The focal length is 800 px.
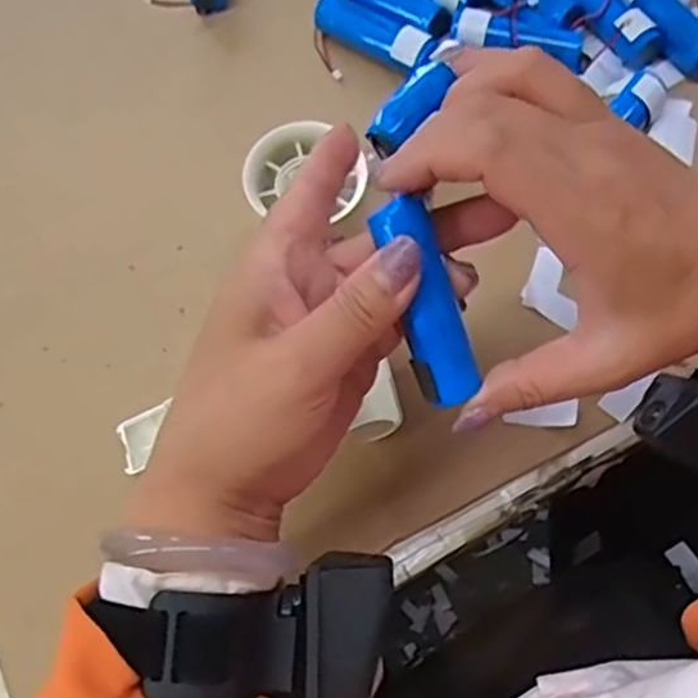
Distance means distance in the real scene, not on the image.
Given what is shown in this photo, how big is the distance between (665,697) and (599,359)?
11.2cm

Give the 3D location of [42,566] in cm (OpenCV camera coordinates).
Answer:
(-14.1, 10.2, 38.1)

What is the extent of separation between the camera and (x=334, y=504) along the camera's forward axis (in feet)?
1.22

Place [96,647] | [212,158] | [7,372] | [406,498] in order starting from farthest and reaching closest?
1. [212,158]
2. [7,372]
3. [406,498]
4. [96,647]

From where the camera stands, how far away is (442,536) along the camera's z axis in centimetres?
36.7

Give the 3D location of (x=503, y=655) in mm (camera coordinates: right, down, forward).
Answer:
(91, 180, 452)

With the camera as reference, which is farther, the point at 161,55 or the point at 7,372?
the point at 161,55

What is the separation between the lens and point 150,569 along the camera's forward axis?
10.43 inches

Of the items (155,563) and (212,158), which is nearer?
(155,563)

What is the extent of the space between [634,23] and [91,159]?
30.4cm

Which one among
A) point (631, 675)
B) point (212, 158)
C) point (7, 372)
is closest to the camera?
point (631, 675)

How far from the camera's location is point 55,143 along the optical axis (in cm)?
47.5

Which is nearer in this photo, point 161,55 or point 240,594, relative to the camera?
point 240,594

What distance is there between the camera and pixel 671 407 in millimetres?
295

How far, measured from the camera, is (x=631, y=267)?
259 millimetres

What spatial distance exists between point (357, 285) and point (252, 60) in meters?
0.27

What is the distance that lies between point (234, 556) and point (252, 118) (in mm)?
284

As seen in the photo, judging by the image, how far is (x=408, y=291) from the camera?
0.27m

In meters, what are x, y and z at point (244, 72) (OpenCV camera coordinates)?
(-0.058, -0.157, 0.486)

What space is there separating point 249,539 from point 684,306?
170 mm

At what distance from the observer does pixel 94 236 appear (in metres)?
0.45

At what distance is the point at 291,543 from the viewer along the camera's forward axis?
0.36m

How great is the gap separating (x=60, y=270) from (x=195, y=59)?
0.488ft
